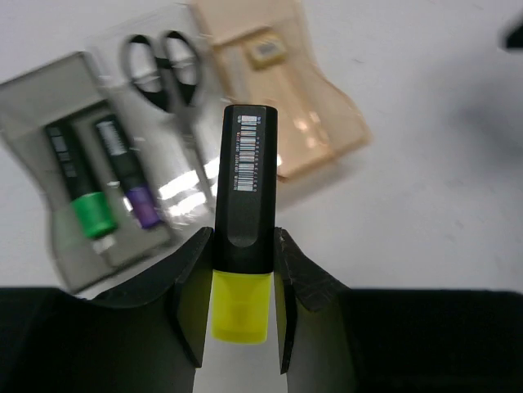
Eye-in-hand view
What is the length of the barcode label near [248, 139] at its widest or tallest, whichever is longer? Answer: Best guess, 37 mm.
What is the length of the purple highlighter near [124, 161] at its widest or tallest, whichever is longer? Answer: Best guess, 107 mm.
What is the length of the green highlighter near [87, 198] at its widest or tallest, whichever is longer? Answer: Best guess, 107 mm.
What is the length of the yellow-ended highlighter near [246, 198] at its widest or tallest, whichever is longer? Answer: Best guess, 110 mm.
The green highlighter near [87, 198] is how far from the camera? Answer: Approximately 266 mm.
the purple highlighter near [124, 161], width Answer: Roughly 23 mm.
